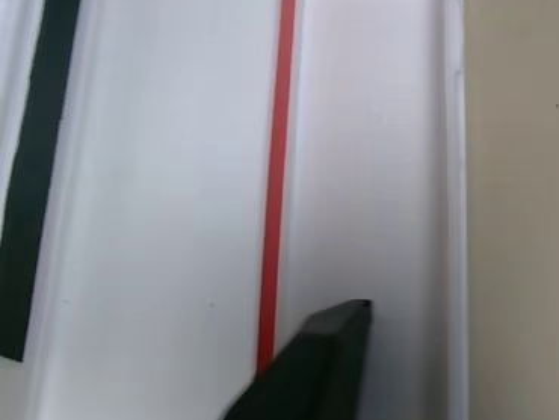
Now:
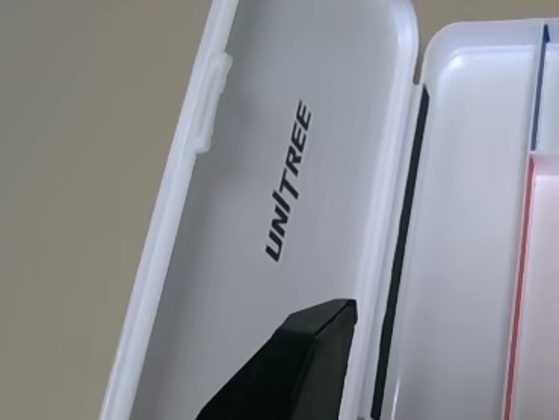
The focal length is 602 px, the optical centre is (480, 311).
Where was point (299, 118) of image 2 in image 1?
out of view
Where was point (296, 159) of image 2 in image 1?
out of view
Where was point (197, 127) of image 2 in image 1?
out of view
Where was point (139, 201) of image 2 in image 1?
out of view
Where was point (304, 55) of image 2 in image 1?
out of view
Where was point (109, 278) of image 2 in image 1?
out of view
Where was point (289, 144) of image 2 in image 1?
out of view
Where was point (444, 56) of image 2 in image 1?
out of view
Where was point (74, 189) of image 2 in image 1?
out of view
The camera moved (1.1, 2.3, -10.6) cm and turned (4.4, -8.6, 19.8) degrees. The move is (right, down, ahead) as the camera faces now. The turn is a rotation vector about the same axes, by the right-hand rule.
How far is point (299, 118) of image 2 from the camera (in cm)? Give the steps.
Match in image 1: out of view, so can't triangulate
Estimated depth ≈ 19.2 cm
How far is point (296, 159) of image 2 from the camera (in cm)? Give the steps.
Match in image 1: out of view, so can't triangulate
Estimated depth ≈ 19.0 cm
